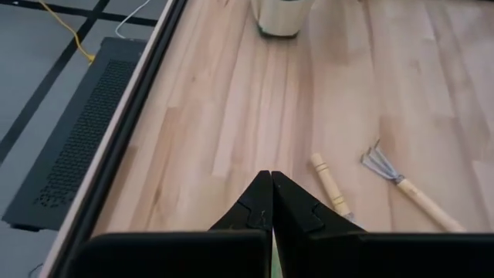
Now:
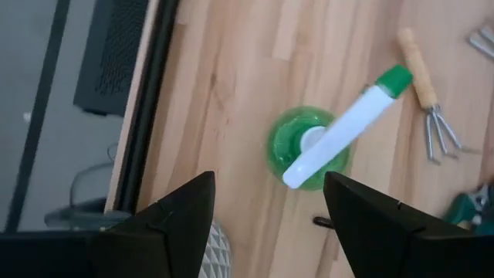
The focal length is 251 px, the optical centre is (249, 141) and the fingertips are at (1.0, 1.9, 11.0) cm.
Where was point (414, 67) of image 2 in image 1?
[326, 183]
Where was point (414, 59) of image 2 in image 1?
[325, 176]
